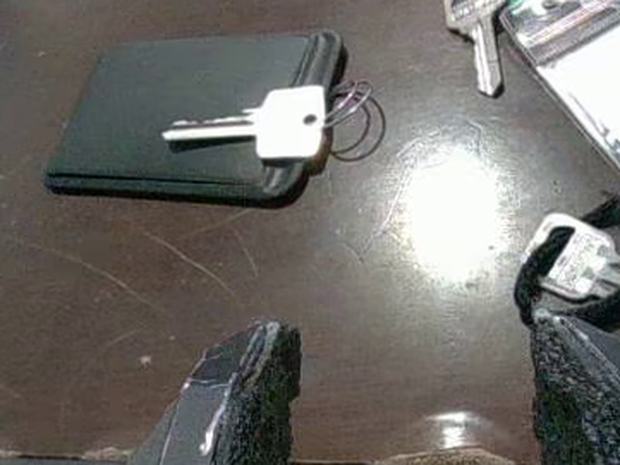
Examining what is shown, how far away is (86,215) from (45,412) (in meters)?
0.067

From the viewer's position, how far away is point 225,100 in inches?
9.11

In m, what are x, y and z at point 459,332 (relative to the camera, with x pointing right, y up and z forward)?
(0.036, -0.024, 0.165)

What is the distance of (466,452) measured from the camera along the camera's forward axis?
150 millimetres

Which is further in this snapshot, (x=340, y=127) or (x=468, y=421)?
(x=340, y=127)

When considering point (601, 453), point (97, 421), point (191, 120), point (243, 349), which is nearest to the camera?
point (601, 453)

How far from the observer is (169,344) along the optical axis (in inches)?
7.69

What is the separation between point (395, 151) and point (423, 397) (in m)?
0.073

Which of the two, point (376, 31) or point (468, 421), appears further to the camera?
point (376, 31)

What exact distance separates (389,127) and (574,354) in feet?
0.401

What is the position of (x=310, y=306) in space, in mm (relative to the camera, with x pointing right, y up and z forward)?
(0, -20, 185)

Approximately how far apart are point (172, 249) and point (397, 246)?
7.0cm

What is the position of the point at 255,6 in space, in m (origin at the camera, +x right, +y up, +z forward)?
(-0.020, 0.081, 0.255)

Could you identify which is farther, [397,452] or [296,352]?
[397,452]

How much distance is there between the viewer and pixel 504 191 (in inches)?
7.09

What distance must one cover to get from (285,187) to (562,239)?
3.13 inches

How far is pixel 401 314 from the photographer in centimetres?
17.3

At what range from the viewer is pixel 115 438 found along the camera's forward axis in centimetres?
18.7

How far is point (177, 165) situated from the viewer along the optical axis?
0.224 metres

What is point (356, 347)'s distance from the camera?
0.568 ft

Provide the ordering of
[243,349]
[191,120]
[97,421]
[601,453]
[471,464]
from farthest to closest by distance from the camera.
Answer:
[191,120] → [97,421] → [471,464] → [243,349] → [601,453]

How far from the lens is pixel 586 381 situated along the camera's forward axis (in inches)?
3.42

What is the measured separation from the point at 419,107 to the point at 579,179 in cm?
5.3
